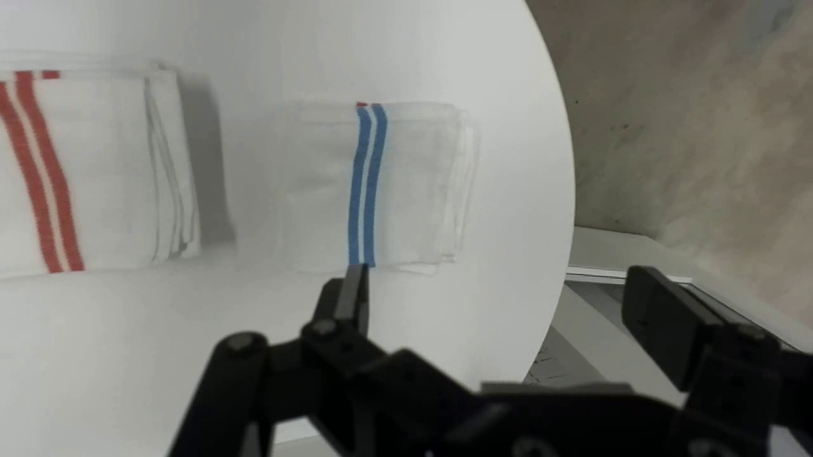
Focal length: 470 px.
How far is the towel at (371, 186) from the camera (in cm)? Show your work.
Real size ≈ 17.5 cm
Endpoints: (279, 185), (469, 188)
Apparent size = sqrt((469 - 279)^2 + (188 - 185)^2) = 190 px
Distance = focal length * real size / apparent size = 470 * 17.5 / 190 = 43.3 cm
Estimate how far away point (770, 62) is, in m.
1.661
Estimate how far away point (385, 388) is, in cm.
8.8
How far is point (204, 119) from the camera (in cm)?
36.7
